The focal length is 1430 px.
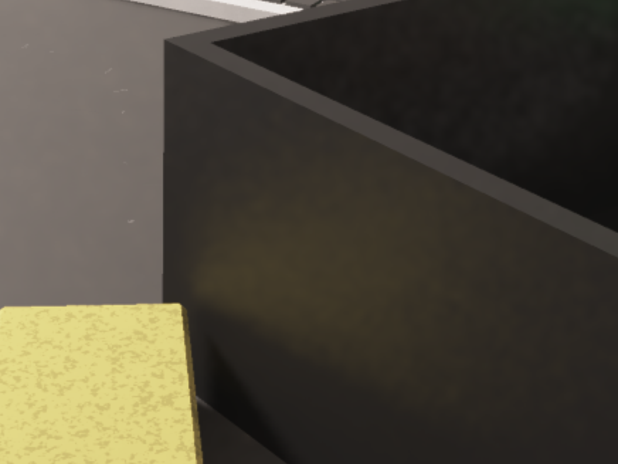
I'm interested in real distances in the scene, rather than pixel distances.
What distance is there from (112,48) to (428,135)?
12.11 inches

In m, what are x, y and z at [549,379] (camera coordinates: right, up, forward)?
(0.059, -0.036, 0.351)

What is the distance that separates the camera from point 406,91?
0.510 metres

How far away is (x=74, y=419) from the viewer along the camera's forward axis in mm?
405

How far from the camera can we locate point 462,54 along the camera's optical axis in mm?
522

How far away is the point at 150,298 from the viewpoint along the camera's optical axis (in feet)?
1.773

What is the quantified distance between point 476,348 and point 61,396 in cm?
12.5

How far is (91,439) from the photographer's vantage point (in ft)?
1.303

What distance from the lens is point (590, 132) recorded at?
1.950ft

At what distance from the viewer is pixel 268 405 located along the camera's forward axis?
1.477ft

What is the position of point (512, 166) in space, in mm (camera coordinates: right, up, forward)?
(81, 26, 568)

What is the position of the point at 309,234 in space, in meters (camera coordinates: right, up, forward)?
(0.000, -0.001, 0.411)

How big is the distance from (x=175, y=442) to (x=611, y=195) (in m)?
0.290

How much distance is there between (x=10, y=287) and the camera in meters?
0.543

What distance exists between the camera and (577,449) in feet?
1.148
